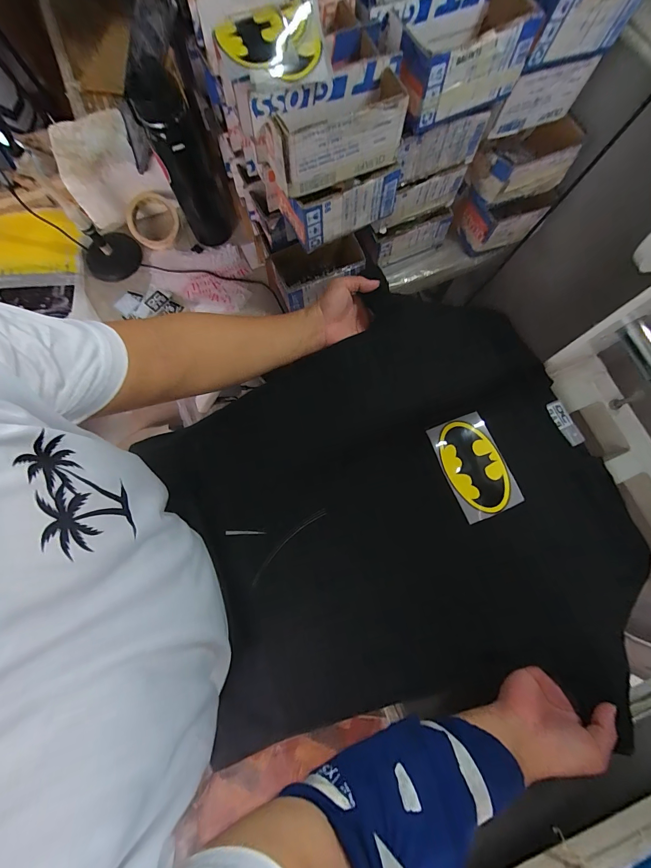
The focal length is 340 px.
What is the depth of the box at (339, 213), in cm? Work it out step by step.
Edge pixels: (280, 210), (398, 181)
True size: about 17.3 cm
Size in the image = sqrt((398 - 280)^2 + (210 - 181)^2) = 122 px
Distance from the camera = focal length * true size / size in the image = 340 * 17.3 / 122 = 48.2 cm
